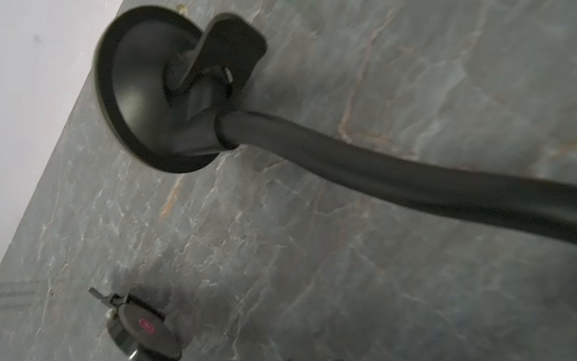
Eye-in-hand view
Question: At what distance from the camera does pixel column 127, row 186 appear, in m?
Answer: roughly 0.251m

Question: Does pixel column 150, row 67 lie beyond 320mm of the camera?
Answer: no

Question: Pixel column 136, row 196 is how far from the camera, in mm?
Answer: roughly 239mm

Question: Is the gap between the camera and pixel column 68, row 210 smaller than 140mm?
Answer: no

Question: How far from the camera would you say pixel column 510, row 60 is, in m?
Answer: roughly 0.099m

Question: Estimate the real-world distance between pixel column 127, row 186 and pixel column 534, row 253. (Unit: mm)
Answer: roughly 247mm

